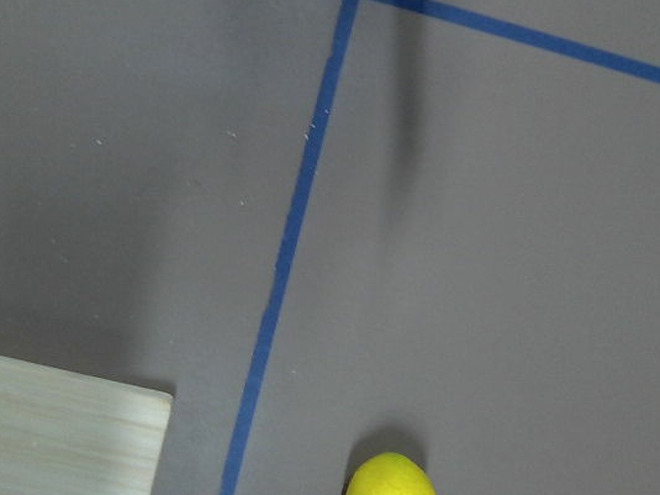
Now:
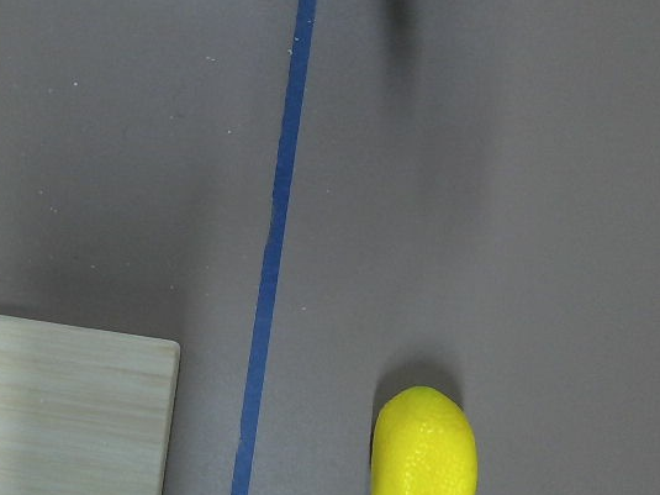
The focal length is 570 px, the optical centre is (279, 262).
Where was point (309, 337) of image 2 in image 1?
[295, 399]
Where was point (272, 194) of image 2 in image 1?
[275, 264]
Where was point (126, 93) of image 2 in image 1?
[147, 154]
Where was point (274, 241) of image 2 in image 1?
[272, 308]
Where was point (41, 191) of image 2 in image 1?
[52, 239]
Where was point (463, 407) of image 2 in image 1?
[425, 472]
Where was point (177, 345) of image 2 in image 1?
[171, 397]
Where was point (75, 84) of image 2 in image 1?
[98, 140]
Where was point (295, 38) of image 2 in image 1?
[311, 124]
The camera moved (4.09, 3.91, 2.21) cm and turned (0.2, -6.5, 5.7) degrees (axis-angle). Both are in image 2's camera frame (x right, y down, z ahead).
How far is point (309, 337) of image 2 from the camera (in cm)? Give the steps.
In image 1: (295, 399)
Lens distortion: small
Corrected for the turn = (295, 399) rotated by (-0.2, 6.5, -5.7) degrees = (374, 397)
Shift in x = 374 − 309 = 65 px
Pixels from centre = 374 − 279 = 95 px
Depth = (focal length × move right − pixels from centre × move ahead) / shift = (570 × 4.09 − 95 × 2.21) / 65 = (2331.3 − 209.95) / 65 = 2121.35 / 65 = 32.6 cm
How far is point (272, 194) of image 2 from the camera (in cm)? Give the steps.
In image 1: (275, 264)
Lens distortion: small
Corrected for the turn = (275, 264) rotated by (-0.2, 6.5, -5.7) degrees = (340, 263)
Shift in y = 263 − 194 = 69 px
Pixels from centre = 263 − 262 = 1 px
Depth = (focal length × move down − pixels from centre × move ahead) / shift = (570 × 3.91 − 1 × 2.21) / 69 = (2228.7 − 2.21) / 69 = 2226.49 / 69 = 32.3 cm
